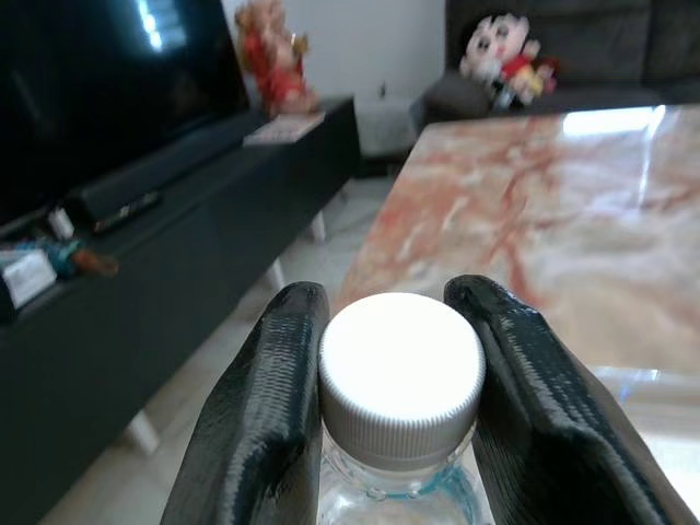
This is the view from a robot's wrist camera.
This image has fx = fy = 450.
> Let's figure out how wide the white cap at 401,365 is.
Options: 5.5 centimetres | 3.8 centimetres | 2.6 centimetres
2.6 centimetres
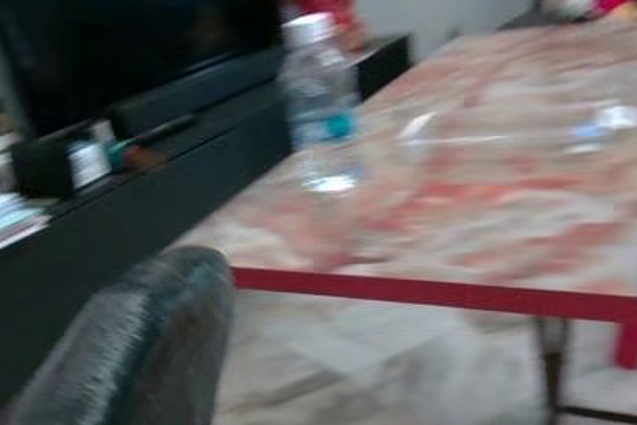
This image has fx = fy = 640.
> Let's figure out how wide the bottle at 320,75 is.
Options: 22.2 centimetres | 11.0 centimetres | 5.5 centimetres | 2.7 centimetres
5.5 centimetres
